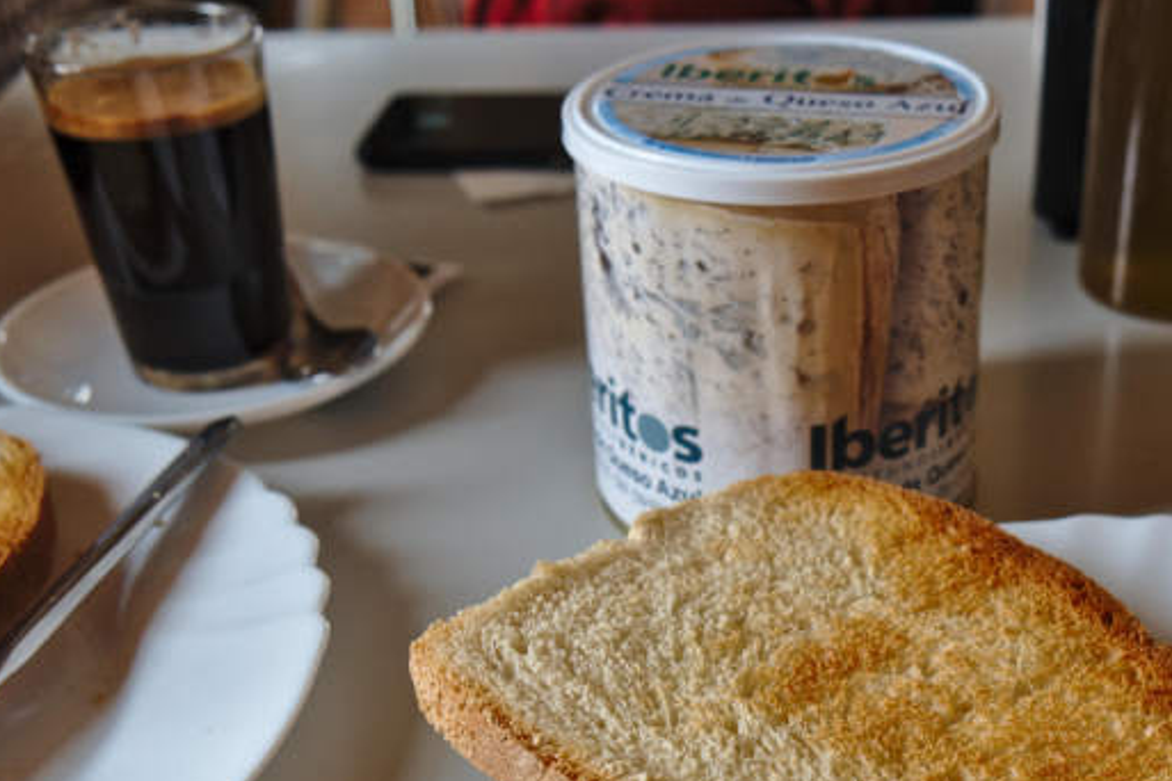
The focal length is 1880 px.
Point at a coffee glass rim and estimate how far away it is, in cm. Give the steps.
Location: (140, 12)
Edge pixels: (21, 51), (259, 21)
Apparent span = sqrt((259 - 21)^2 + (51 - 21)^2) = 240 px
True span: about 6.2 cm
Depth = focal length * true span / apparent span = 1880 * 6.2 / 240 = 48.6 cm
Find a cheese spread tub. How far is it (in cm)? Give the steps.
Location: (780, 263)
Edge pixels: (752, 473), (812, 35)
Apparent span = sqrt((812 - 752)^2 + (473 - 35)^2) = 442 px
True span: about 9.5 cm
Depth = focal length * true span / apparent span = 1880 * 9.5 / 442 = 40.4 cm
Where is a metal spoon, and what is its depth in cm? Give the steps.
Location: (320, 343)
Edge pixels: (293, 325), (357, 364)
Apparent span = sqrt((357 - 293)^2 + (364 - 325)^2) = 75 px
True span: about 2.1 cm
Depth = focal length * true span / apparent span = 1880 * 2.1 / 75 = 52.6 cm
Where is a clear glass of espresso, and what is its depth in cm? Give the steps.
Location: (172, 186)
Edge pixels: (131, 7), (227, 387)
Apparent span = sqrt((227 - 131)^2 + (387 - 7)^2) = 392 px
True span: about 10.0 cm
Depth = focal length * true span / apparent span = 1880 * 10.0 / 392 = 48.0 cm
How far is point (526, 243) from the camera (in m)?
0.595
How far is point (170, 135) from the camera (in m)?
0.465
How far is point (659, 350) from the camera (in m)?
0.409
